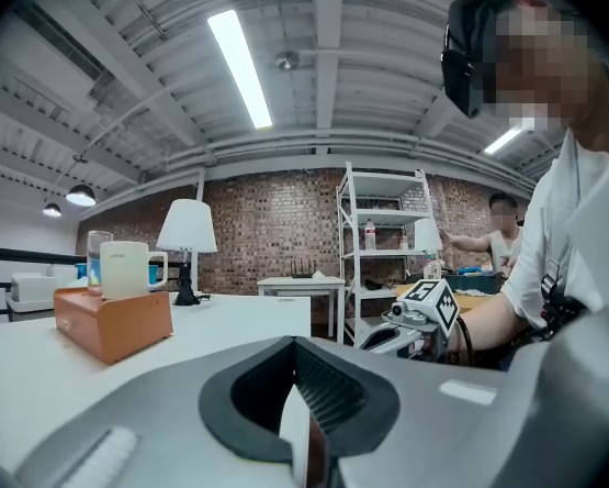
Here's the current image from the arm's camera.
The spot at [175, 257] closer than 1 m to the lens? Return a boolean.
false
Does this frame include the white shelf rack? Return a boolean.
true
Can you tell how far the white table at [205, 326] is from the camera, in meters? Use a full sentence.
Relative to the camera, the white table at [205, 326] sits at a depth of 0.30 m.
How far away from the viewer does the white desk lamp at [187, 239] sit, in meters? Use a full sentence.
Relative to the camera, the white desk lamp at [187, 239] sits at a depth of 0.46 m.
